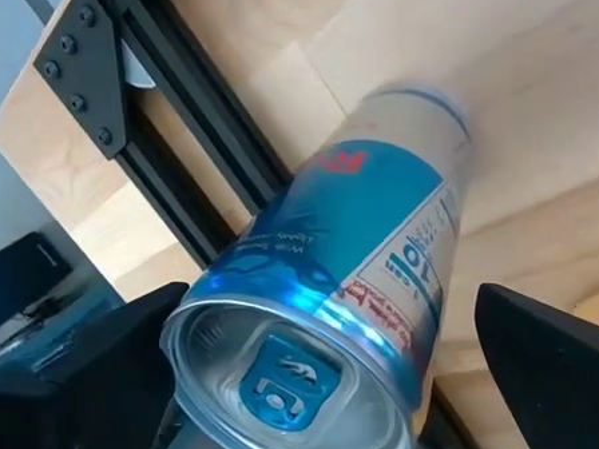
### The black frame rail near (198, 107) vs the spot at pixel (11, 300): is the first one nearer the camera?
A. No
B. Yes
B.

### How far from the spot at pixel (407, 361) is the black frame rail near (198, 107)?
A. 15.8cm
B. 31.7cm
A.

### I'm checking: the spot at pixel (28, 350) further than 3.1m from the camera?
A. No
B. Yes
A.

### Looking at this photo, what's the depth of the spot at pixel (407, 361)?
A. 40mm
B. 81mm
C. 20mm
B.

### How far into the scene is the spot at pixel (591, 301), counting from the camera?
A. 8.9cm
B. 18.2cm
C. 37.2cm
B.

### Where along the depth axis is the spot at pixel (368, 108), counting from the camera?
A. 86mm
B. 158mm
B.

